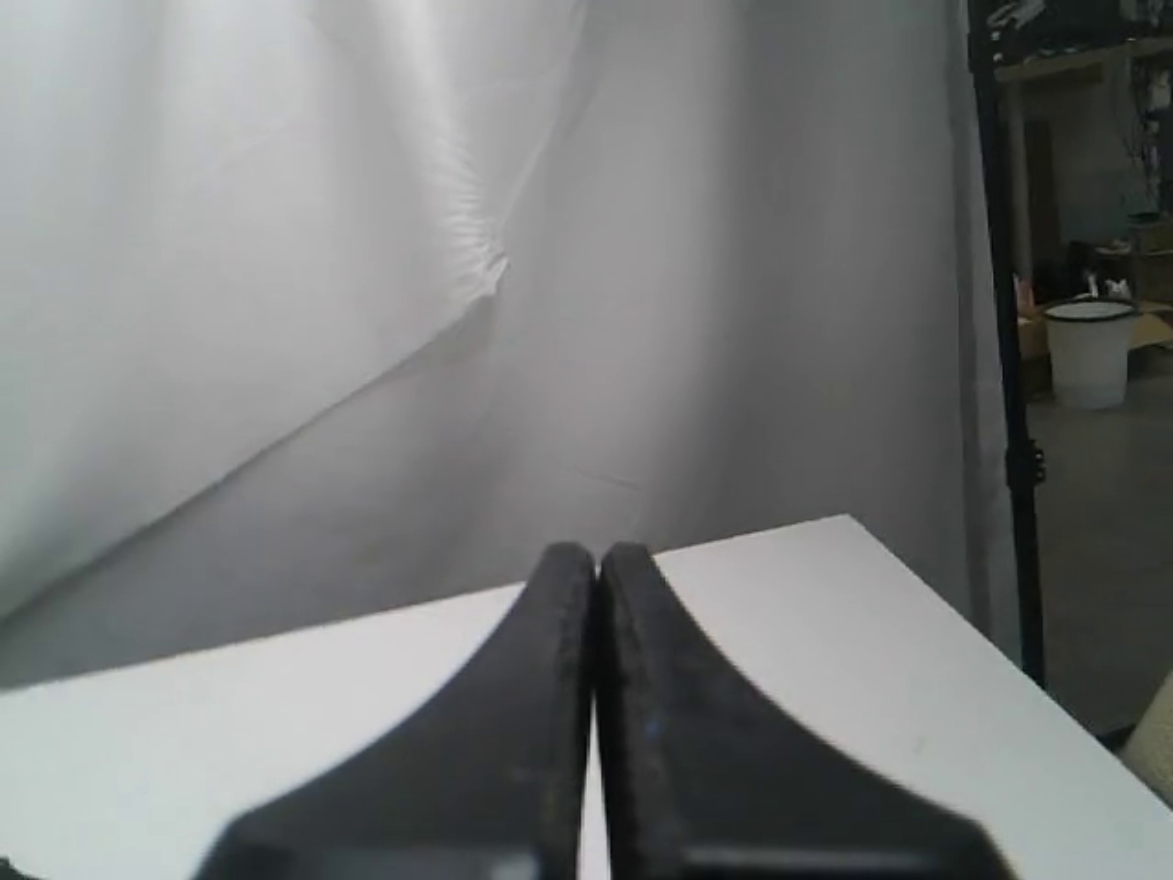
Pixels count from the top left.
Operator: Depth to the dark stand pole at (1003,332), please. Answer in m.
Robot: 0.919 meters
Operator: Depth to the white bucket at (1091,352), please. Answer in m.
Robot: 2.504 meters
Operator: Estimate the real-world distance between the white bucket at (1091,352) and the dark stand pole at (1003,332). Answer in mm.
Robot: 1859 millimeters
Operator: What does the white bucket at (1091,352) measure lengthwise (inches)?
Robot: 12.4 inches
